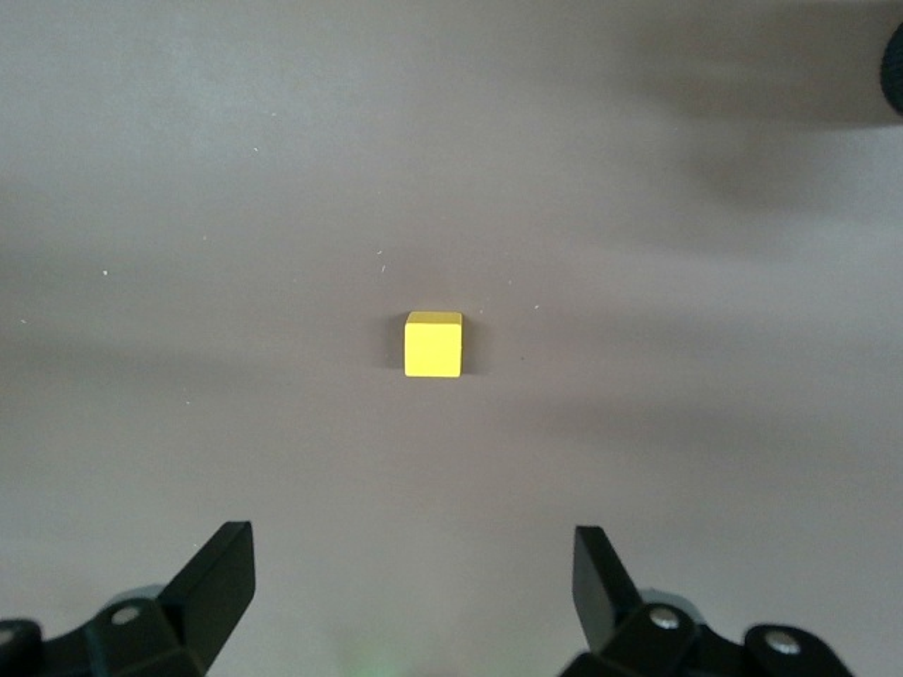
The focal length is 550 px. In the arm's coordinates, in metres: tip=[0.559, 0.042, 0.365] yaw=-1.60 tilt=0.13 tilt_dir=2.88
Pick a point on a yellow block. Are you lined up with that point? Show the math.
Yellow block: at (431, 332)
Going straight down, the gripper lands at: (451, 311)
Offset right in the image ≈ -0.017 m
Offset up in the image ≈ -0.010 m
Image right, in the arm's axes = (cos(yaw), sin(yaw)) = (cos(-1.60), sin(-1.60)) = (-0.029, -1.000)
Image up, in the arm's axes = (-sin(yaw), cos(yaw)) = (1.000, -0.029)
Move = offset right × image right + offset up × image up = -0.017 × (-0.029, -1.000) + (-0.010) × (1.000, -0.029) = (-0.010, 0.017) m
Goal = tip + move = (0.559, 0.042) + (-0.010, 0.017) = (0.549, 0.059) m
Distance to move = √((-0.010)² + 0.017²) = 0.01972 m
Lined up (within 0.02 m)? 0.01972 < 0.02, so yes
